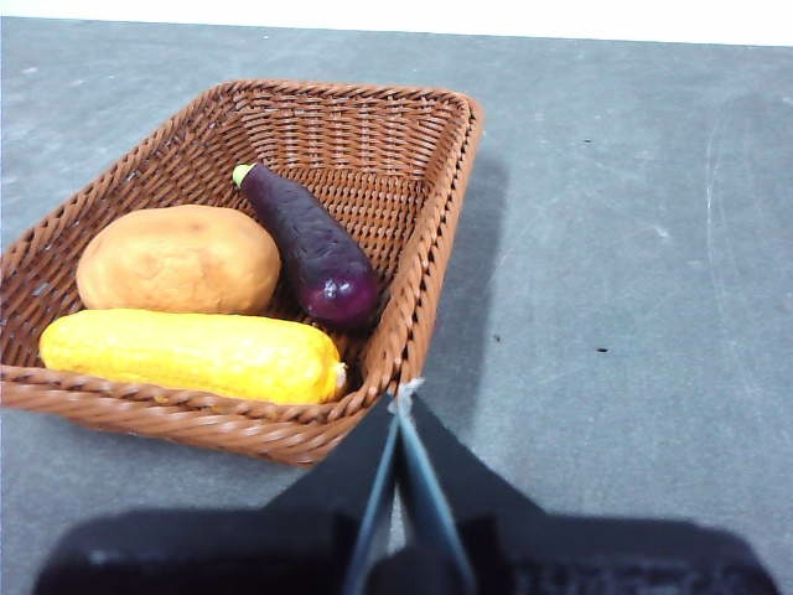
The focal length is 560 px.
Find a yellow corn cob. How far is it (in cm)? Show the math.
Position in the image: (257, 358)
Endpoints: (43, 332), (344, 368)
Apparent span = sqrt((344 - 43)**2 + (368 - 332)**2) = 303 px
True span ~ 12.6 cm
Distance = focal length * true span / apparent span = 560 * 12.6 / 303 = 23.3 cm
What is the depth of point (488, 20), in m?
0.675
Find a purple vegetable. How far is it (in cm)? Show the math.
Position in the image: (331, 275)
Endpoints: (281, 256), (339, 225)
Apparent span = sqrt((339 - 281)**2 + (256 - 225)**2) = 66 px
True span ~ 3.2 cm
Distance = focal length * true span / apparent span = 560 * 3.2 / 66 = 27.2 cm
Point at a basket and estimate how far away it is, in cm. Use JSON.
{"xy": [384, 154], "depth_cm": 39.9}
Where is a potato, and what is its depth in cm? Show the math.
Position in the image: (186, 257)
Endpoints: (82, 255), (280, 261)
Apparent span = sqrt((280 - 82)**2 + (261 - 255)**2) = 198 px
True span ~ 8.7 cm
Distance = focal length * true span / apparent span = 560 * 8.7 / 198 = 24.6 cm
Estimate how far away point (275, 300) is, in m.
0.289
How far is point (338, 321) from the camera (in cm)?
25.1
